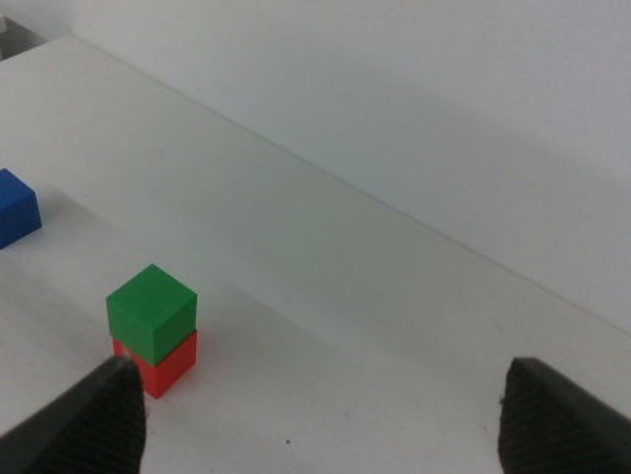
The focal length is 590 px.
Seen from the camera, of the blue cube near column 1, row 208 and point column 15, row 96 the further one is point column 15, row 96.
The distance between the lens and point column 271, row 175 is 760 mm.
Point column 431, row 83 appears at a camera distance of 647 mm.
